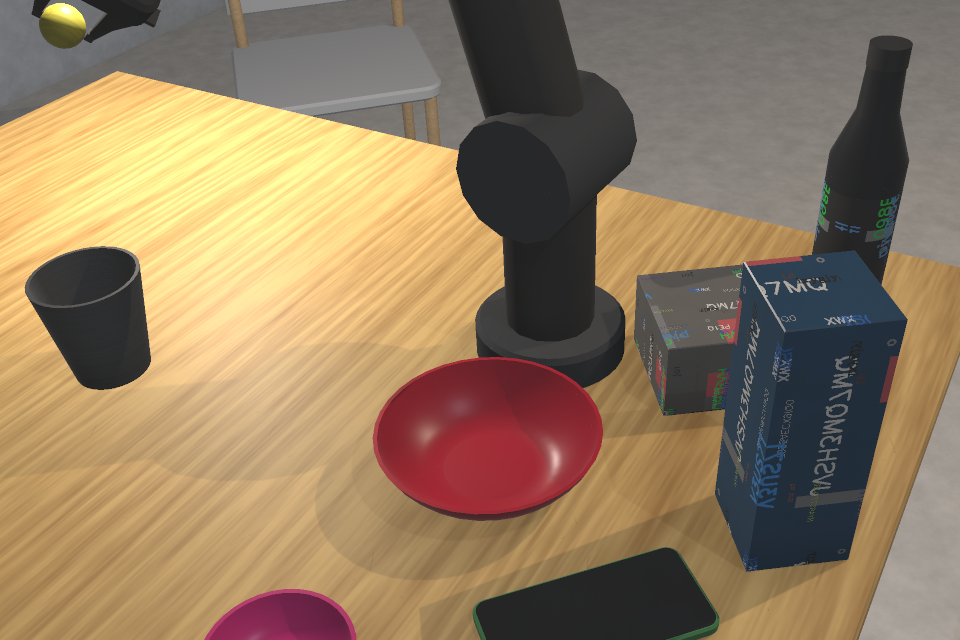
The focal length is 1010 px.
Which of the two, the phone at column 605, row 604 or the point at column 755, row 60, is further from the camera? Reply in plain English.

Farther: the point at column 755, row 60

how far away is the box at column 804, row 406 from the camera in this shot
Reply in plain English.

Close to 56.4 cm.

Figure out whether the ball at column 62, row 26 or the bottle at column 868, row 163 is nearer the camera. Reply in plain English.

Pretty sure it's the bottle.

what is distance of the point at column 471, row 516 to the camera
Reply in plain English.

Maybe 64.9 cm.

What depth does the camera see the point at column 155, row 28 at? Reply in plain English.

Looks like 379.8 cm.

Range to the point at column 270, row 120? Reply in plain English.

Somewhere near 123.8 cm.

